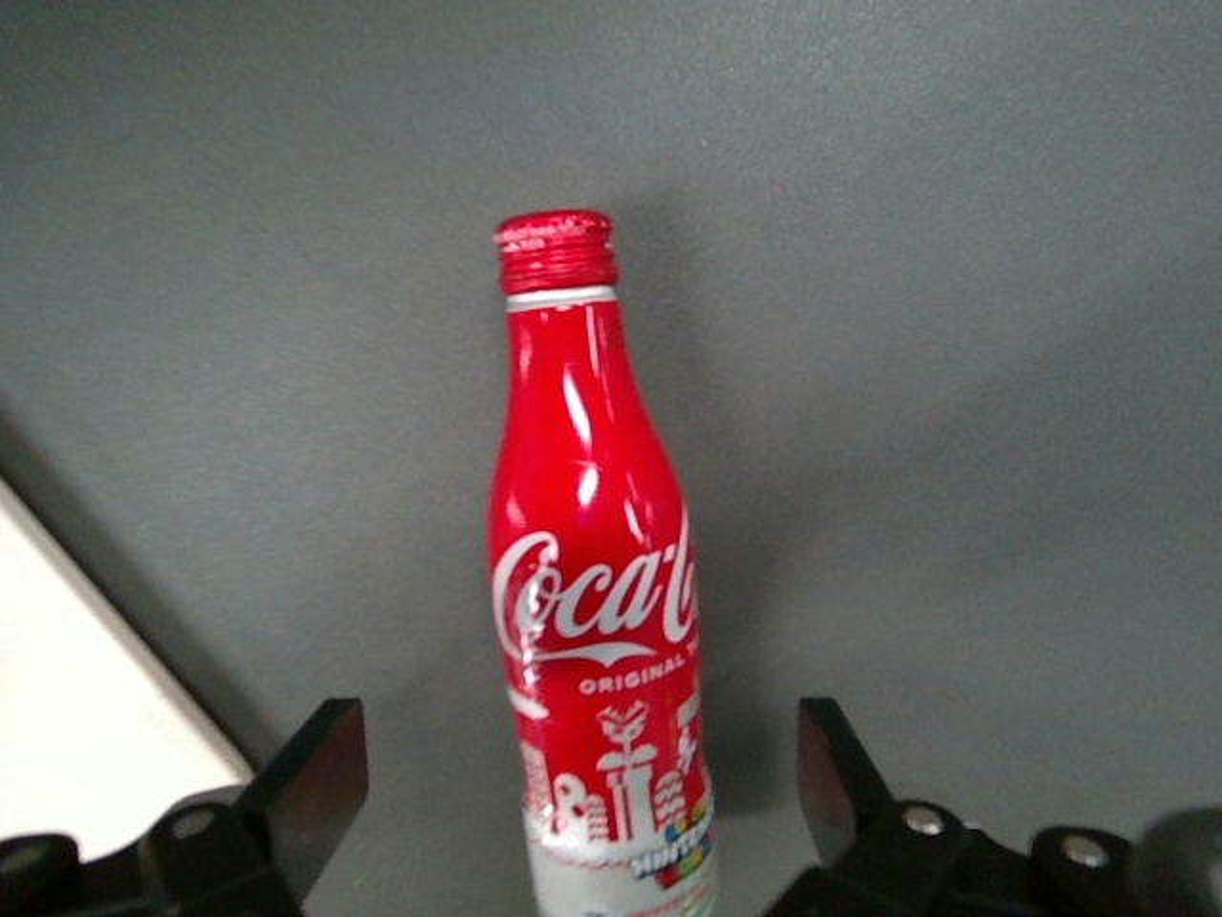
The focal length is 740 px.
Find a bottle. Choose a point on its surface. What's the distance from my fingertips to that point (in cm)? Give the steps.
Where the fingertips would meet: at (573, 712), depth ≈ 15.5 cm
Bottle: at (589, 575), depth ≈ 16.4 cm
Forward = object depth - fingertip depth = 16.4 - 15.5 = 0.9 cm
Right of the fingertips ≈ 0.3 cm
Down from the fingertips ≈ -2.7 cm
Distance = sqrt(forward^2 + right^2 + down^2) = sqrt(0.9^2 + 0.3^2 + (-2.7)^2) = 2.9 cm
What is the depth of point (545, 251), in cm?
16.5
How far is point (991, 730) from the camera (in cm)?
21.8
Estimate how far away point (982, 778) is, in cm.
22.2
